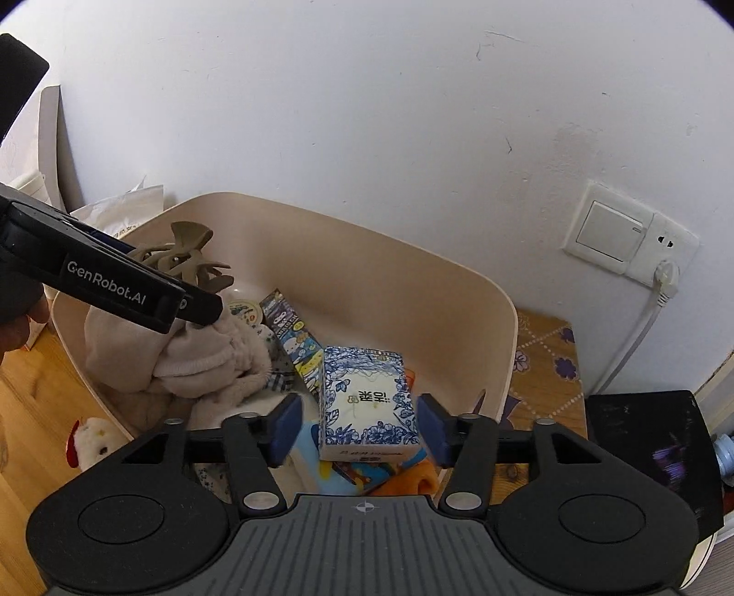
Camera-to-spot at column 242, row 201 range in inches? Tell me briefly.
11.3 inches.
How far into the scene is the spot at column 347, row 116, counting from the camera in inches? Tell me briefly.
That's 11.5 inches.
Which one's further back, the spot at column 341, row 67 or the spot at column 561, row 370? Tell me briefly.
The spot at column 561, row 370 is more distant.
Which sits in front relative to the camera, the spot at column 260, row 260 or the spot at column 460, row 322? Tell me briefly.
The spot at column 460, row 322 sits closer.
Estimate the camera's range to the spot at column 147, row 387. Report lengths in inches. Tell me briefly.
Depth: 6.8 inches.
Tell me how far it is between the spot at column 341, row 67 and the spot at column 242, row 201. Report lengths in inches. Tell me briefly.
Just about 6.3 inches.
